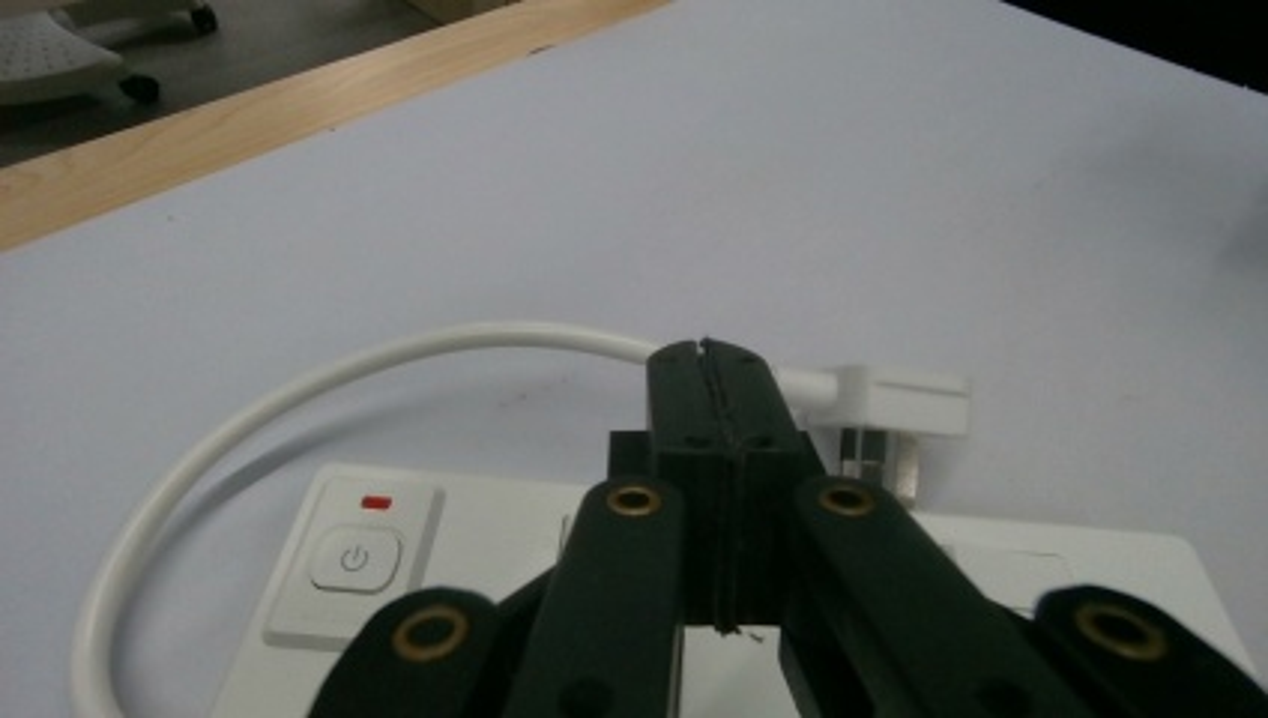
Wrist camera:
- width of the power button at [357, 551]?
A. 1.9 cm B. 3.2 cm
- A
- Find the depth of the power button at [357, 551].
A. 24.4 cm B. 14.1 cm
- B
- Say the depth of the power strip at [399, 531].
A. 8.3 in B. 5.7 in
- B
